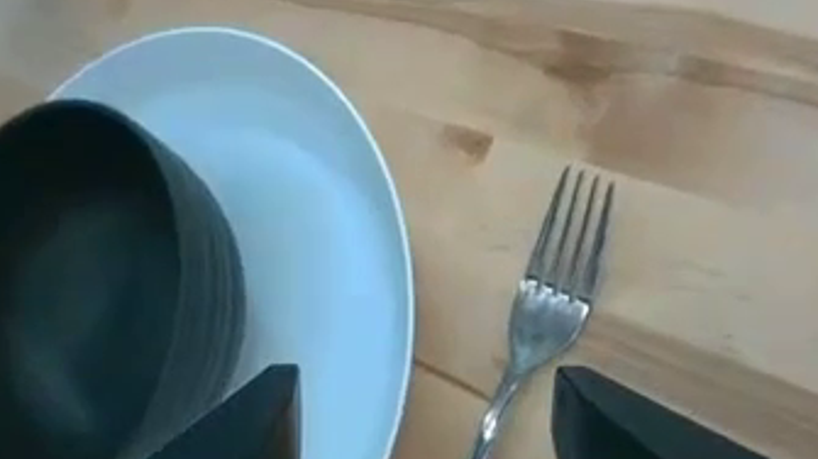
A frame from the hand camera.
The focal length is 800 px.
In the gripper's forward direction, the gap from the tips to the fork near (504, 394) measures 0.143 meters.
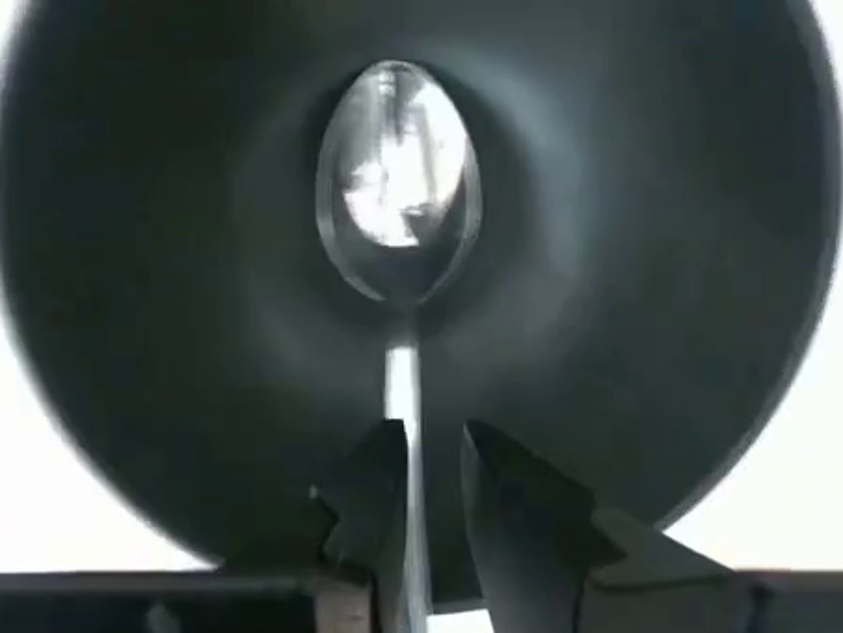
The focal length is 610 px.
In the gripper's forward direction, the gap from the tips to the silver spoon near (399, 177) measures 0.052 meters.
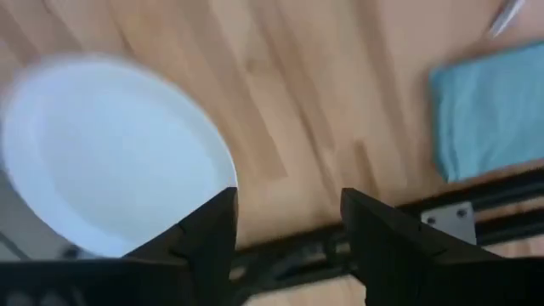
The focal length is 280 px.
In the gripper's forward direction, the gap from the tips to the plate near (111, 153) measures 0.201 meters.
